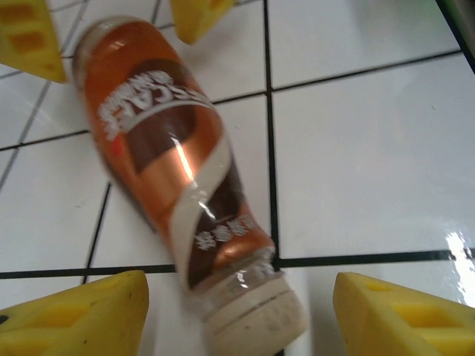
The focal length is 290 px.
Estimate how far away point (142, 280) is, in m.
0.09
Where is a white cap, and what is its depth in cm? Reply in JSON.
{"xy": [261, 322], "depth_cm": 9.1}
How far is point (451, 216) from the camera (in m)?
0.11
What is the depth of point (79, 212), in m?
0.17
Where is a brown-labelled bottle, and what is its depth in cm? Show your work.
Pixel: (162, 140)
Edge pixels: (142, 210), (234, 163)
Apparent span = sqrt((234 - 142)^2 + (210 - 163)^2) = 103 px
True span ≈ 4.1 cm
Distance from the camera = focal length * true span / apparent span = 290 * 4.1 / 103 = 11.5 cm
